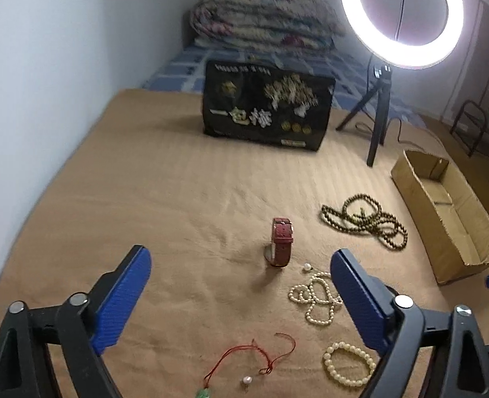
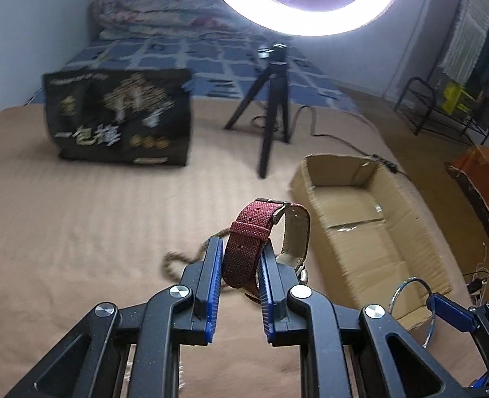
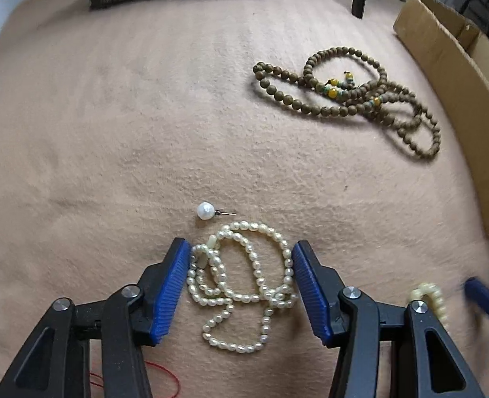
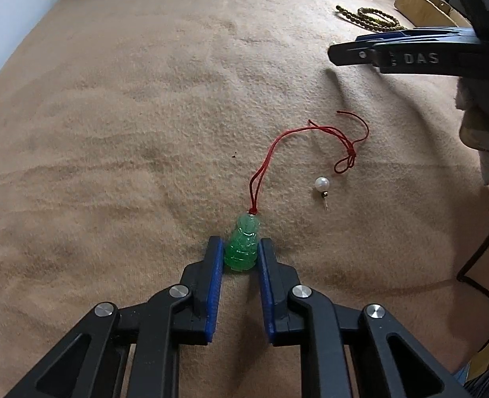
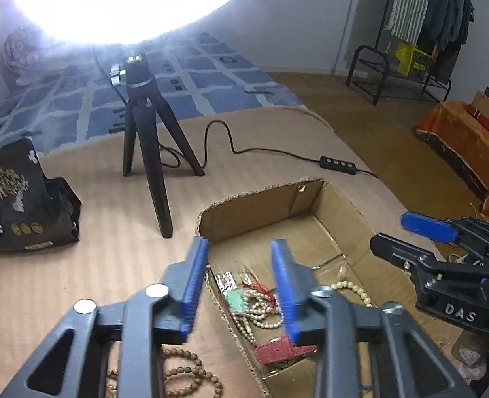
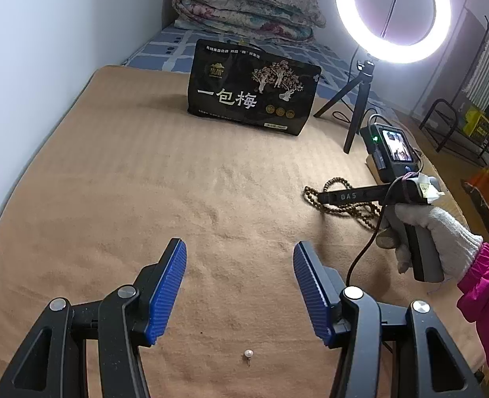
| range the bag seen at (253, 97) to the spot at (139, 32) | 0.602 meters |
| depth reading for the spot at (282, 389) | 0.197 meters |
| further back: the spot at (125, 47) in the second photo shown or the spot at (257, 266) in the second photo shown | the spot at (125, 47) in the second photo shown |
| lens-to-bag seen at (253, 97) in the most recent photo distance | 0.428 meters |
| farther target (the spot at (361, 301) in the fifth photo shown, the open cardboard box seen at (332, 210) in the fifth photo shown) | the open cardboard box seen at (332, 210) in the fifth photo shown |
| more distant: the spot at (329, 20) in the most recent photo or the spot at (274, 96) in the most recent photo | the spot at (329, 20) in the most recent photo |
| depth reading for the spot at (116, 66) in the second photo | 0.596 meters |
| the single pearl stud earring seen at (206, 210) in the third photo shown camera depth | 0.122 meters |
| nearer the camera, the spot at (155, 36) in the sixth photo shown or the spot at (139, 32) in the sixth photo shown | the spot at (139, 32) in the sixth photo shown |
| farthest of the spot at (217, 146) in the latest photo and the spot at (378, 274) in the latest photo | the spot at (217, 146) in the latest photo |
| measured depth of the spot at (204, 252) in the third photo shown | 0.119 meters |
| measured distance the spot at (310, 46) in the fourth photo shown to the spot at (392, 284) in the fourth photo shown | 0.201 meters |
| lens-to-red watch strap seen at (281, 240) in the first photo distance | 0.257 meters |
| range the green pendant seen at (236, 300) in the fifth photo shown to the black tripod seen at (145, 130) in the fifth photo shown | 0.195 meters |
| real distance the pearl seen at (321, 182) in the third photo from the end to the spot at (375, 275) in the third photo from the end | 0.062 meters |
